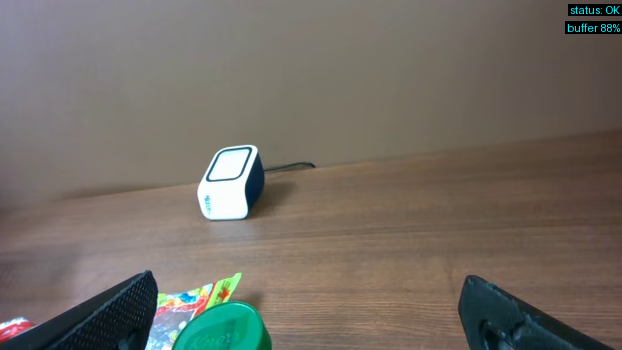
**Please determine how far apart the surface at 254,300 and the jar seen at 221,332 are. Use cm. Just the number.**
13.7

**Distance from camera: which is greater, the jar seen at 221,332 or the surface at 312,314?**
surface at 312,314

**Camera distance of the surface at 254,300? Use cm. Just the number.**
35.3

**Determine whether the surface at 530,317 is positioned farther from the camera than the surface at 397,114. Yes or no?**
no

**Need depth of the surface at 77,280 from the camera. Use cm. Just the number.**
46.1

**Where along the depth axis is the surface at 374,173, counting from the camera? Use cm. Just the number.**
57.3

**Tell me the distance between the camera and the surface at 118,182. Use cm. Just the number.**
75.1

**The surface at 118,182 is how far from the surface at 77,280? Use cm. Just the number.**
34.0

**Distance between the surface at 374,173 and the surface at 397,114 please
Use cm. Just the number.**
11.6

